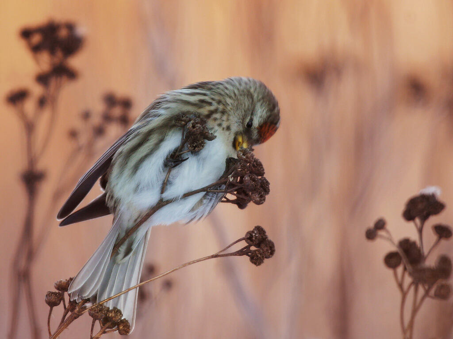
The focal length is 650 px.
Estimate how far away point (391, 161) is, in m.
0.362
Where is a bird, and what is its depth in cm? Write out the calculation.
Position in the image: (149, 171)
Opposite edges: (70, 294), (247, 78)
Apparent size = √((247 - 70)² + (294 - 78)²) = 279 px
True size ≈ 10.8 cm
Distance from the camera = focal length × true size / apparent size = 650 × 10.8 / 279 = 25.2 cm
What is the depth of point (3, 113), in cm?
35.4
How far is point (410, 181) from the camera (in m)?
0.364
